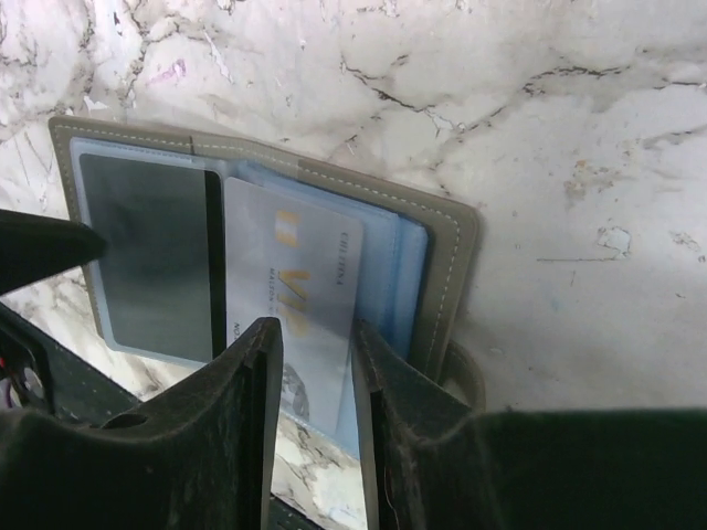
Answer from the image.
(1) Which is nearer in depth, point (107,285) or point (560,177)?
(1) point (107,285)
(2) point (560,177)
Solution: 2
(2) Find the depth of point (588,277).
(1) 204 millimeters
(2) 114 millimeters
(3) 364 millimeters
(4) 651 millimeters
Solution: 2
(3) Find the distance between point (157,155) and point (560,177).
(1) 129 millimeters
(2) 935 millimeters
(3) 483 millimeters
(4) 249 millimeters
Solution: 1
